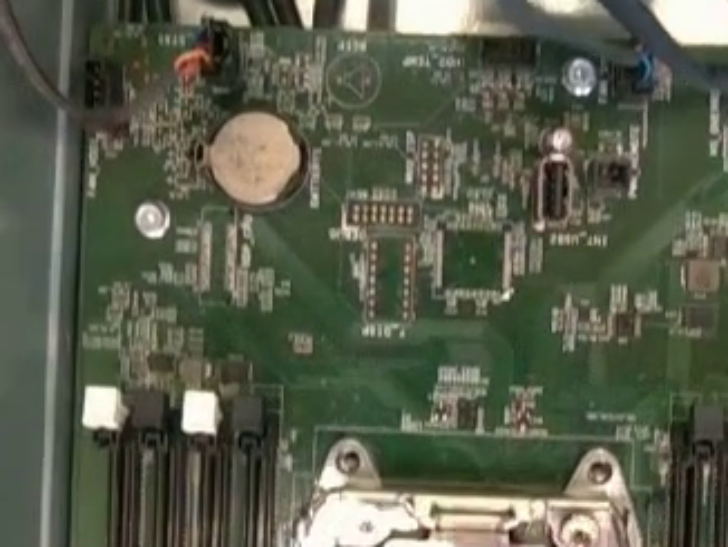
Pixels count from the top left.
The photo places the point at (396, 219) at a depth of 198 millimetres.
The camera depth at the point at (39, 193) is 193 millimetres.
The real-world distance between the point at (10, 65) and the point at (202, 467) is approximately 92 millimetres.
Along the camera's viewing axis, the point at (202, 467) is 200 millimetres out.
